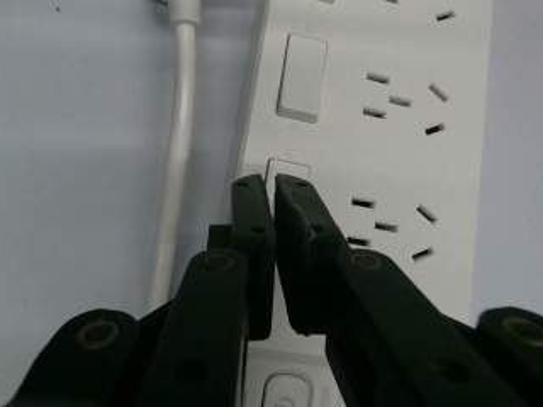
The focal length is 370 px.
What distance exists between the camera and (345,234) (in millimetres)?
120

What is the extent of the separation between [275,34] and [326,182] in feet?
0.169

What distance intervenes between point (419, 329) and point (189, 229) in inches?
3.60

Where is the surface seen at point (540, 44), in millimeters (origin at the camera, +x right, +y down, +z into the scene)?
(122, -73, 177)

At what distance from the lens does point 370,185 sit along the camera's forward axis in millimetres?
123

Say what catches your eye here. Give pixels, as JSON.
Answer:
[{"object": "rocker switch", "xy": [289, 172]}]

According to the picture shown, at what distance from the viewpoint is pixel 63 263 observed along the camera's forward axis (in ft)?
0.397

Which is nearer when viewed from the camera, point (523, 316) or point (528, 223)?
point (523, 316)

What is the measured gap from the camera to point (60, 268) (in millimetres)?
120

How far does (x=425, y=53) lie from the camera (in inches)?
5.26

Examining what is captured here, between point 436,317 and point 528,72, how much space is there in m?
0.164

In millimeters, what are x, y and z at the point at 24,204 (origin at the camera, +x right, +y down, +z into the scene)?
(-85, 0, 120)

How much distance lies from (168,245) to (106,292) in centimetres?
3.0

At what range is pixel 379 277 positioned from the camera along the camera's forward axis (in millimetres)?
70

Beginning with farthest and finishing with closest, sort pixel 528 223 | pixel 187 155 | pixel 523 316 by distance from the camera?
pixel 528 223
pixel 187 155
pixel 523 316

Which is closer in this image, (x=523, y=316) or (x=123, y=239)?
(x=523, y=316)

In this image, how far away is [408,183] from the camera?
0.416 feet

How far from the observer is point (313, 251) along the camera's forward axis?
0.075 m
